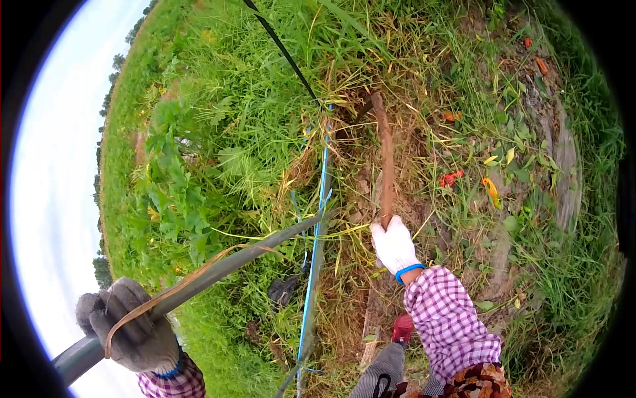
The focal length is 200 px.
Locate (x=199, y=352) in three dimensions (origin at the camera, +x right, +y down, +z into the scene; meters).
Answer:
(-1.022, 1.219, 1.146)

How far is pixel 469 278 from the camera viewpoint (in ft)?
2.16

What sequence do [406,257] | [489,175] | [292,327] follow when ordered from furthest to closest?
[292,327], [489,175], [406,257]

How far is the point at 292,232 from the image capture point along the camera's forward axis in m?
0.48

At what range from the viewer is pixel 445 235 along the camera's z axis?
684 mm

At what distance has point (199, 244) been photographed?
821 mm

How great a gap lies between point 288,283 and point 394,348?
57.4cm

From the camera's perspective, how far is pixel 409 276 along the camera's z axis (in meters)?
0.30

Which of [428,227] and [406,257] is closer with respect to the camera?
[406,257]

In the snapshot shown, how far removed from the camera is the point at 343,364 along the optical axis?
890 mm

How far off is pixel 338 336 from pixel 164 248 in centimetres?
117.7

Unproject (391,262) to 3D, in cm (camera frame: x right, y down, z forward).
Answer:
(11.9, 9.7, 32.5)

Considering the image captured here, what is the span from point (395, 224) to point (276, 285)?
88.3 centimetres

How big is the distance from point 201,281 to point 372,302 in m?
0.82

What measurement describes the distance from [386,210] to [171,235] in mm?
966

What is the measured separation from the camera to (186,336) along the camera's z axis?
1331 mm

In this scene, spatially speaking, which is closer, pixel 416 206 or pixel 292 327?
pixel 416 206

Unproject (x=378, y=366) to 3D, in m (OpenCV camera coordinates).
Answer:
(0.204, 0.577, 0.544)

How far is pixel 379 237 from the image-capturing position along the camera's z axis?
36.4cm

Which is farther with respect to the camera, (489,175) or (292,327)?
(292,327)

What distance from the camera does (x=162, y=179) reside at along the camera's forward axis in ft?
2.59

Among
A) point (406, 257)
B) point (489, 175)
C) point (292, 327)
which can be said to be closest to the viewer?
point (406, 257)

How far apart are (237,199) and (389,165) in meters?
0.94
